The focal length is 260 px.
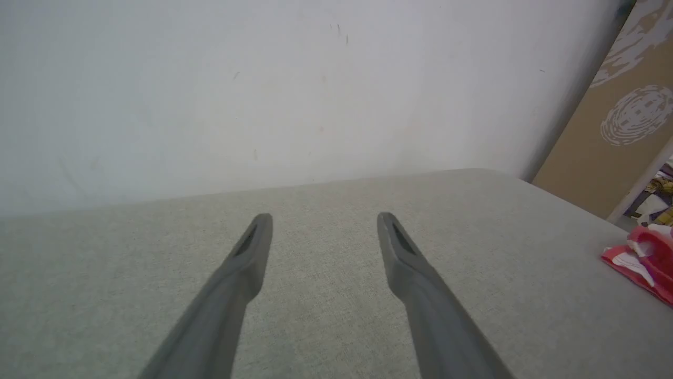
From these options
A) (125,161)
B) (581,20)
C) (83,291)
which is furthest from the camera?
(581,20)

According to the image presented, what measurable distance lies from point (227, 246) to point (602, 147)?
932 mm

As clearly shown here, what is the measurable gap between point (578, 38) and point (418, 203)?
78.1 centimetres

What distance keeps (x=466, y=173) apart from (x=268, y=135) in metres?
0.38

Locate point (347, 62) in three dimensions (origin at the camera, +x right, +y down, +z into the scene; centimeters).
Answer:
(2.2, -20.7, 44.8)

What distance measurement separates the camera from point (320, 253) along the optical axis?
240 mm

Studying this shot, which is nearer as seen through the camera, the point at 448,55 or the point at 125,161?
the point at 125,161

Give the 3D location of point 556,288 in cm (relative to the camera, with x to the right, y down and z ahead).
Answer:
(21.2, 10.1, 23.8)

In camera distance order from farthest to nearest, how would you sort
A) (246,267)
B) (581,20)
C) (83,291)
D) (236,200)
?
1. (581,20)
2. (236,200)
3. (83,291)
4. (246,267)

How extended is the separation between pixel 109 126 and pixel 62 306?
270 millimetres

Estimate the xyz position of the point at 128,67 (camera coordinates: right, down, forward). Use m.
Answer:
(-0.263, -0.147, 0.322)

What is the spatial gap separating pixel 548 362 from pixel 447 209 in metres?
0.20

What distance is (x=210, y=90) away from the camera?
0.38 metres

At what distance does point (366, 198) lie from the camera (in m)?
0.35

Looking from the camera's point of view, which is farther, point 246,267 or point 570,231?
point 570,231

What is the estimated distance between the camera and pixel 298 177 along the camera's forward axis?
1.714 feet

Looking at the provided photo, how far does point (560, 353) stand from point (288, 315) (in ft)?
0.65

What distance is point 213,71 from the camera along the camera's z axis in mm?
367

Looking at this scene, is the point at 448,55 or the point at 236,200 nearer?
the point at 236,200

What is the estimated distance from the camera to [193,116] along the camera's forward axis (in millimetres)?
384

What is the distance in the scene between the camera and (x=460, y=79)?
58.5 centimetres

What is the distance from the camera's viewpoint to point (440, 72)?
1.808 ft

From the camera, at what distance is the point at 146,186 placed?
1.326 ft
